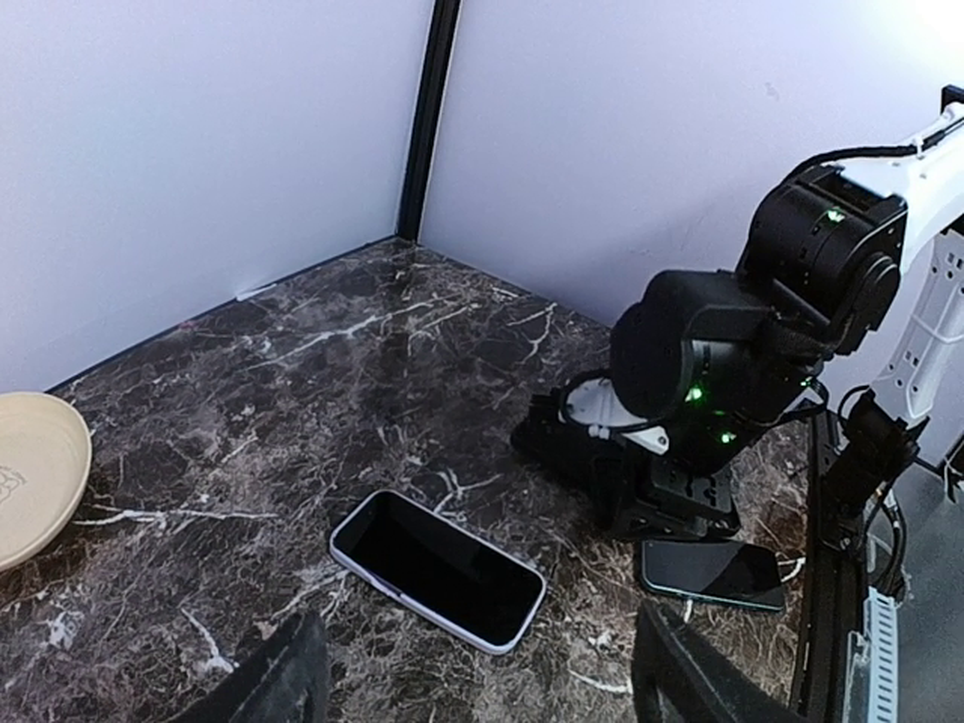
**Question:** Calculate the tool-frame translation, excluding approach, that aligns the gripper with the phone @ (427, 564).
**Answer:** Left 3.4 centimeters, down 18.5 centimeters.

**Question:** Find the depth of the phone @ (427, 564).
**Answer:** 35.0 centimeters.

